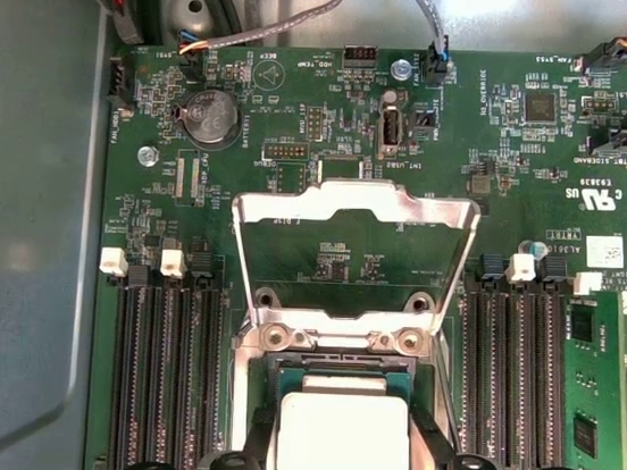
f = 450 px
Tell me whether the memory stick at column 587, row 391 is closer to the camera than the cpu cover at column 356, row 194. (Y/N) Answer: N
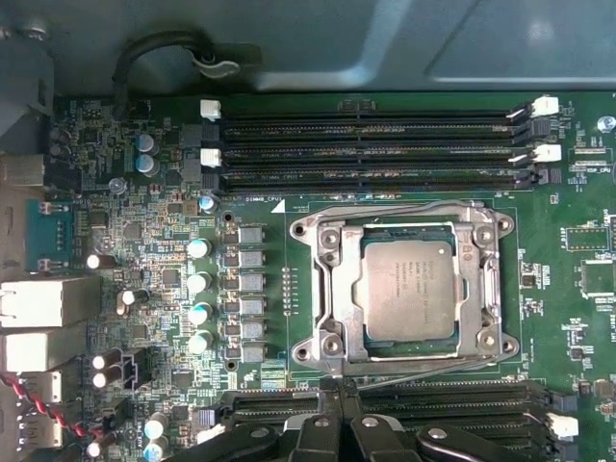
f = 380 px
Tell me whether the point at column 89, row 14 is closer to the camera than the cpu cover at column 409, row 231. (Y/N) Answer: Y
